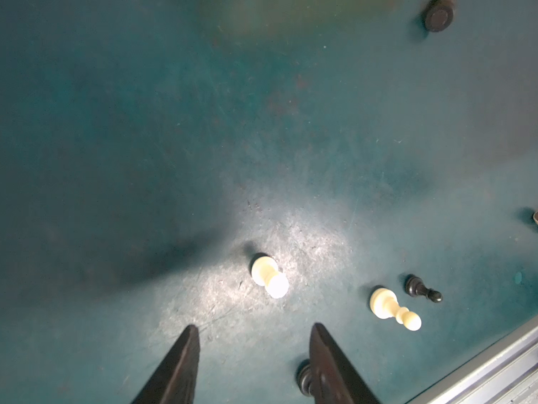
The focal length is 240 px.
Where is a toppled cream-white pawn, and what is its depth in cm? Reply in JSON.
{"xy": [267, 276], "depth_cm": 13.6}
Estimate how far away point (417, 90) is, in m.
0.176
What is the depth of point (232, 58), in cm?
13.7
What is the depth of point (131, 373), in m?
0.137
